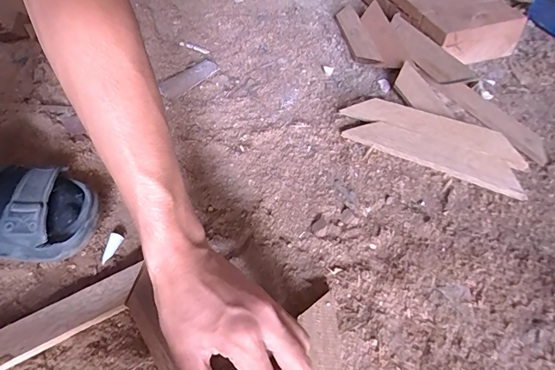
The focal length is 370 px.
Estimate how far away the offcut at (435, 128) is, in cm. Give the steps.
Edge pixels: (340, 110), (528, 168)
Real size ≈ 24.1 cm
Apparent size = √((528 - 340)² + (168 - 110)²) = 197 px
Distance from the camera = focal length × real size / apparent size = 370 × 24.1 / 197 = 45.3 cm
